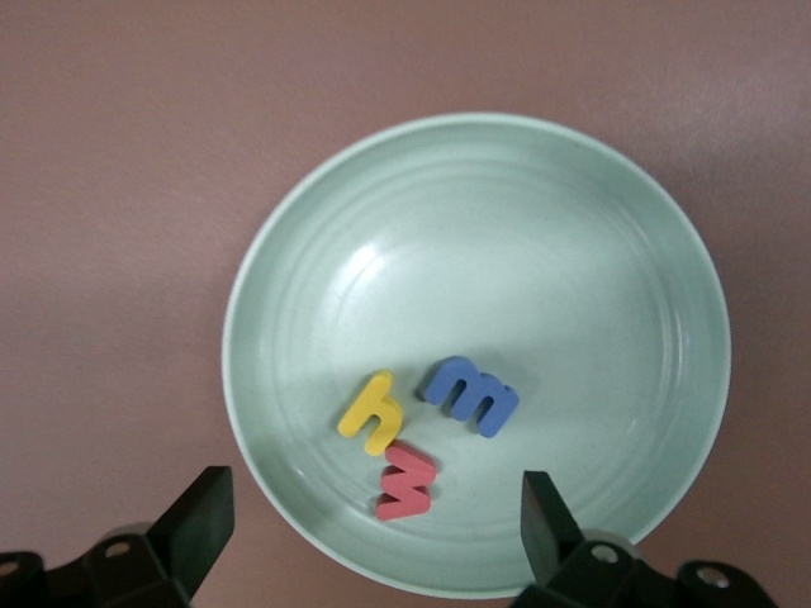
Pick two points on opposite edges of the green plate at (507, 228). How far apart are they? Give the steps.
True size ≈ 19.7 cm
Opposite edges: (241, 452), (708, 252)
Size in pixels = √((708 - 241)² + (452 - 252)²) = 508 px
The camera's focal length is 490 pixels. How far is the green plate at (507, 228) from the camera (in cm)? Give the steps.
Distance = focal length · true size / size in pixels = 490 · 19.7 / 508 = 19.0 cm
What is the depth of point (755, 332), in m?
0.21
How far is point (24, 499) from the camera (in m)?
0.24
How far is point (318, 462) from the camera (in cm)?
22.1
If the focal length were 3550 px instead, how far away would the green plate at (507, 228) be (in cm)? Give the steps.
Distance = focal length · true size / size in pixels = 3550 · 19.7 / 508 = 137.7 cm
